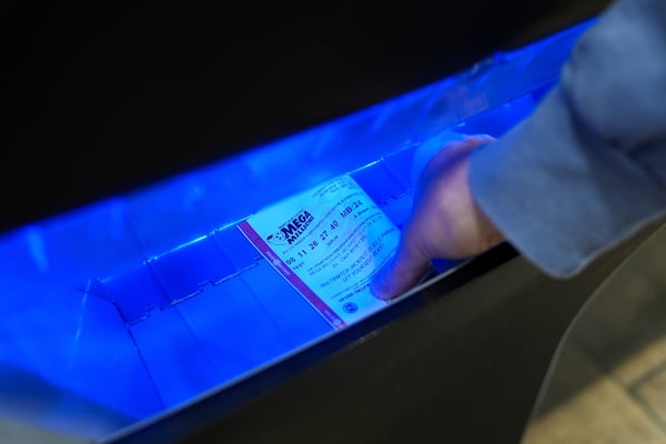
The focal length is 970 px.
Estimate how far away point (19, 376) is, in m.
0.408
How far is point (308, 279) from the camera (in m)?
0.537
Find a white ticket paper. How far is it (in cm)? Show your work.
Pixel: (328, 246)
Edges: (278, 202), (385, 302)
Apparent size = √((385 - 278)² + (302 - 202)²) = 146 px
Actual size ≈ 8.2 cm
Depth = focal length · actual size / apparent size = 970 · 8.2 / 146 = 54.5 cm
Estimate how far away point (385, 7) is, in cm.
37.7
